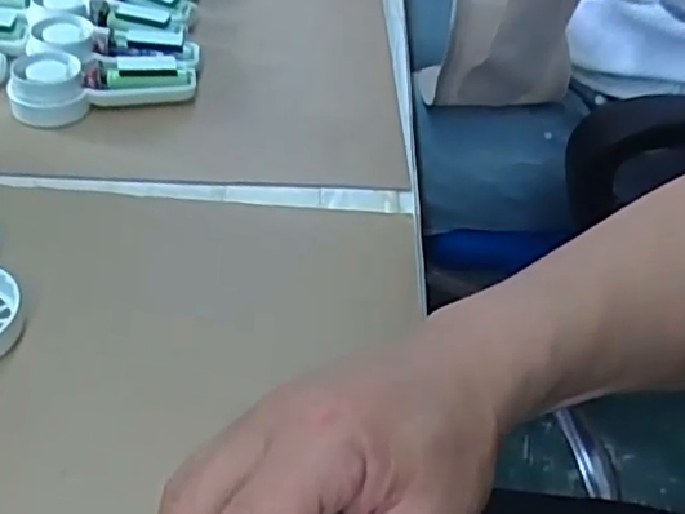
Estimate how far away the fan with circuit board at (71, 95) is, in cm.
49.8
